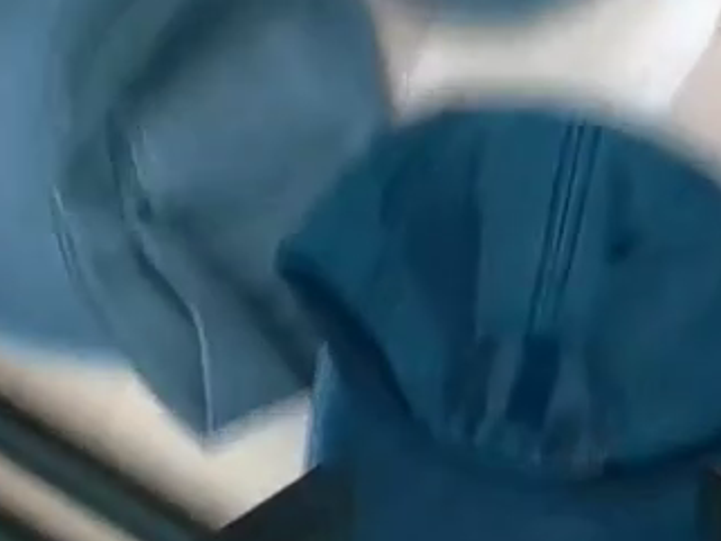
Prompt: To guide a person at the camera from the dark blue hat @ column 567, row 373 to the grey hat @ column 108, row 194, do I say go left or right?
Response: left

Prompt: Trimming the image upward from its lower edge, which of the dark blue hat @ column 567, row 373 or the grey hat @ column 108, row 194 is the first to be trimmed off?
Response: the dark blue hat

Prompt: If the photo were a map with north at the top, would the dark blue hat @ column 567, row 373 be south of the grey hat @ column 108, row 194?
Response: yes

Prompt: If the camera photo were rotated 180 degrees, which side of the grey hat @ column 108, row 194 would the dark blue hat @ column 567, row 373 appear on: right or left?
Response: left

